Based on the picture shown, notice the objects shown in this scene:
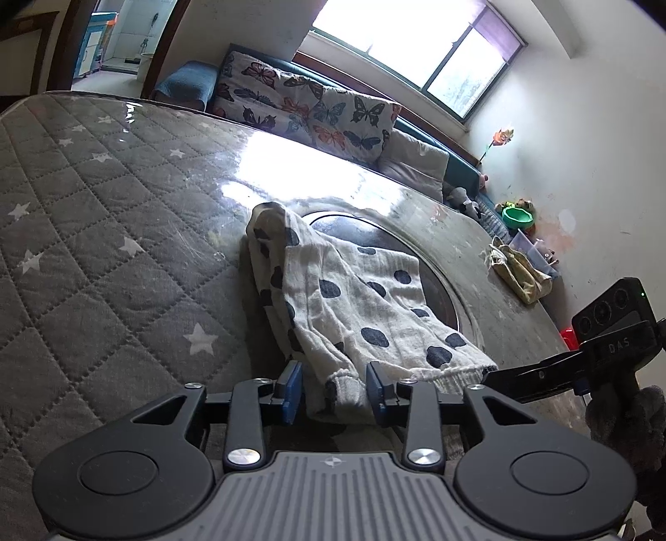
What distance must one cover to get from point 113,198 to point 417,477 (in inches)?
11.69

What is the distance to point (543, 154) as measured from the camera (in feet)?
6.271

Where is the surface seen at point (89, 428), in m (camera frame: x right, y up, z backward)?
(-0.127, -0.069, -0.111)

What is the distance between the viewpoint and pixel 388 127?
176.5cm

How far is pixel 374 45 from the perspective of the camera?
6.540 feet

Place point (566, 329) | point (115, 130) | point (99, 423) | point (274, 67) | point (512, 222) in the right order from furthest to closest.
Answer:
point (512, 222), point (566, 329), point (274, 67), point (115, 130), point (99, 423)

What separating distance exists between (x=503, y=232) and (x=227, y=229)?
2287 mm

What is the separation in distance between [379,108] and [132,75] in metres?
2.524

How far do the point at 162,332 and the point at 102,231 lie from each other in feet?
0.349

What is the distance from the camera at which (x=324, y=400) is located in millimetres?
146

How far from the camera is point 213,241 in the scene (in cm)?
25.0

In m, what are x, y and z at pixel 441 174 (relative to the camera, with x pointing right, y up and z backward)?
(0.776, 0.872, -2.033)

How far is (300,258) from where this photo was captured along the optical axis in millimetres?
212

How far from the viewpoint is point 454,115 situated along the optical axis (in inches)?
101.07

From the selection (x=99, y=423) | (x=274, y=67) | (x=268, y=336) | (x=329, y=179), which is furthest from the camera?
(x=274, y=67)

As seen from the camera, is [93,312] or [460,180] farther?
[460,180]

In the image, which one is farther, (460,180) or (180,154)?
(460,180)

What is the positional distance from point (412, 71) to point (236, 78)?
5.915 feet

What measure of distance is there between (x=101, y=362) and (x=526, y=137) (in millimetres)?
2973

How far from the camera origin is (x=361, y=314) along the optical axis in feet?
0.679

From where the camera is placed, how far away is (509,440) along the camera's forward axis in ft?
0.190

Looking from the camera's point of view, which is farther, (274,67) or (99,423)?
(274,67)

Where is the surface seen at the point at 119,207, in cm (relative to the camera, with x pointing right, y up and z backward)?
(-18.7, 7.6, -21.4)
